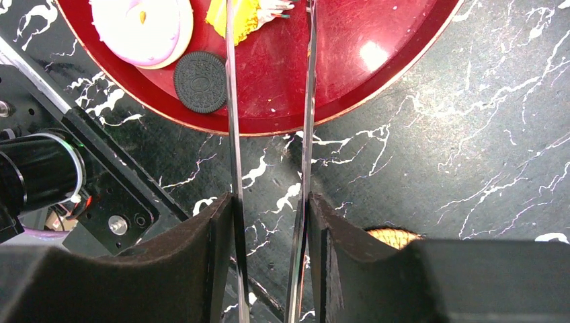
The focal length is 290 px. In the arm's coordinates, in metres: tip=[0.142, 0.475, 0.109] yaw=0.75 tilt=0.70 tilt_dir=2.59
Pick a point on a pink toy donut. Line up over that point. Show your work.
Pink toy donut: at (143, 27)
Spot straight below the gripper: (298, 164)
Gap right in the image ≈ -0.101 m
Gap up in the image ≈ 0.100 m
Image right, in the arm's axes = (cos(yaw), sin(yaw)) = (cos(0.75), sin(0.75)) = (0.732, 0.682)
Image up, in the arm's axes = (-sin(yaw), cos(yaw)) = (-0.682, 0.732)
Move = gap right * image right + gap up * image up = -0.101 * (0.732, 0.682) + 0.100 * (-0.682, 0.732) = (-0.142, 0.004) m
Goal = tip + move = (0.142, 0.475) + (-0.142, 0.004) = (0.000, 0.479) m
Distance to move = sqrt((-0.142)^2 + 0.004^2) = 0.142 m
Lined up to begin with (within 0.02 m)? 0.142 >= 0.02, so no
